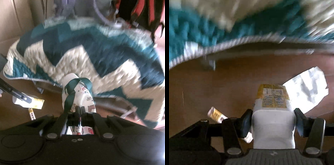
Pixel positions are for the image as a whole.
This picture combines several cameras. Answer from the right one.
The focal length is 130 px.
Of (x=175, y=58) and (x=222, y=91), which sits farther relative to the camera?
(x=222, y=91)

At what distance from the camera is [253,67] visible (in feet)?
1.36

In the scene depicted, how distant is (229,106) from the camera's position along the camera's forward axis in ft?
1.30

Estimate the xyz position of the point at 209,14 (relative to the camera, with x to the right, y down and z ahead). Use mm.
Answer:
(-52, -77, 136)

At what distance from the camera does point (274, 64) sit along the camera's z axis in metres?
0.42

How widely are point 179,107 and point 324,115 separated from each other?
1.637 feet

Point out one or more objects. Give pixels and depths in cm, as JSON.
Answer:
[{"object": "crumpled white paper bag", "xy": [307, 85], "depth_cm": 41.8}, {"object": "white carton", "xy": [273, 118], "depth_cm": 11.2}, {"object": "small yellow wrapper", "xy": [215, 114], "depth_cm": 38.2}, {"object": "brown wooden floor", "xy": [185, 89], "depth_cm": 39.3}]

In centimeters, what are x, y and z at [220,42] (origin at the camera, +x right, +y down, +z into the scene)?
(-5.1, -6.3, 20.1)

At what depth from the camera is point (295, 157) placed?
5.4 centimetres

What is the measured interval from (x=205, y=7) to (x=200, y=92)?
0.31 m

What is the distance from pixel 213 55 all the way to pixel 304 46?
0.740 ft

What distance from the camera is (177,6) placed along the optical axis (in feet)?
0.34

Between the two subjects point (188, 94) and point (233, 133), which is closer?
point (233, 133)

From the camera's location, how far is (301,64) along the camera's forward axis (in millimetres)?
425

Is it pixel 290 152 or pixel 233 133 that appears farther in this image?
pixel 233 133

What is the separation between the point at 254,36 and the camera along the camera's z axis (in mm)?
207

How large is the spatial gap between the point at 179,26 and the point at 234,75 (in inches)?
11.12

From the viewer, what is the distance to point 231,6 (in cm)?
12.9
